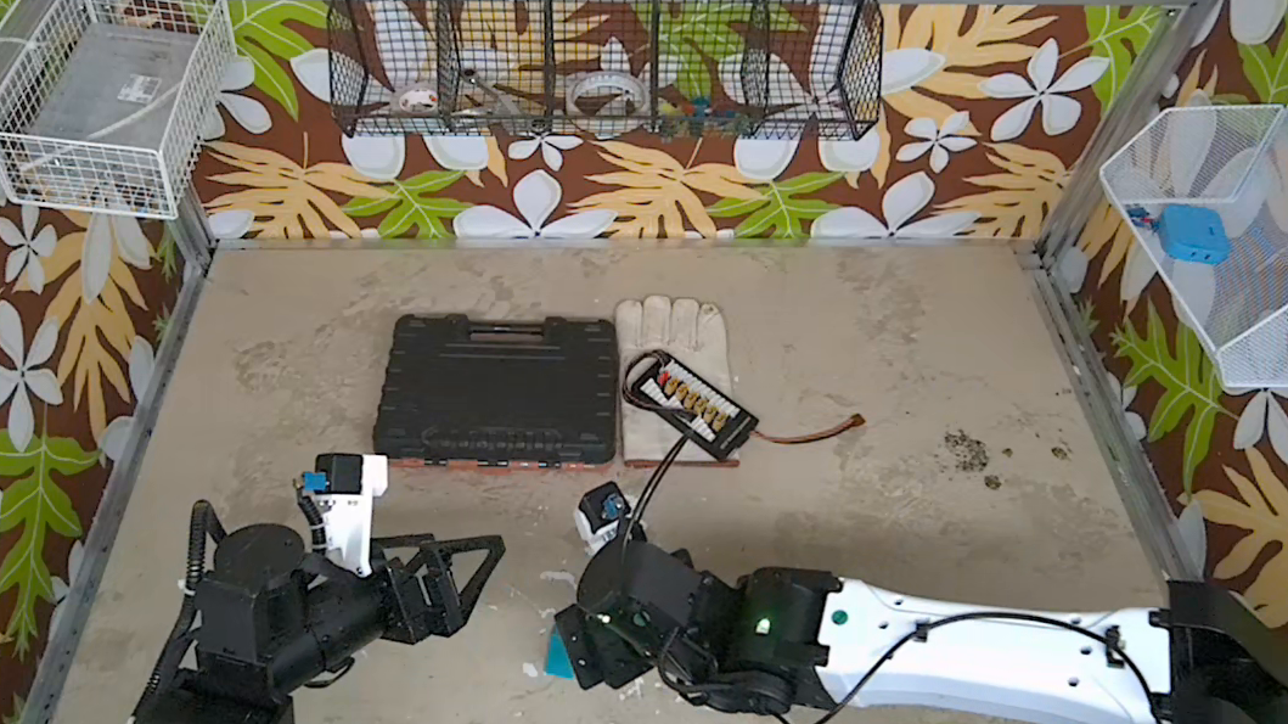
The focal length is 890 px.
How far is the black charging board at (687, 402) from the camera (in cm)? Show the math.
Edges: (627, 364), (747, 441)
Actual size ≈ 16.7 cm
Size in pixels = √((747 - 627)² + (441 - 364)²) = 143 px
Depth = focal length · actual size / size in pixels = 890 · 16.7 / 143 = 103.9 cm
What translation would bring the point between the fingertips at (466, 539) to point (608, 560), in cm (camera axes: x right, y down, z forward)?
11.4, -1.6, -13.1
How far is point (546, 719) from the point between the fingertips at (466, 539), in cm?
23.1
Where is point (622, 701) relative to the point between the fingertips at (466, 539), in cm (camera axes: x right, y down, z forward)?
13.4, 18.0, 11.0
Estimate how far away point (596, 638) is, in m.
0.69
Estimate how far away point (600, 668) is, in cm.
68.6
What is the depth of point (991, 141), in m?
1.14
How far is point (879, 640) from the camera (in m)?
0.52
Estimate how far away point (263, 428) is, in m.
1.04
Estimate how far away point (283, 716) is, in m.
0.57
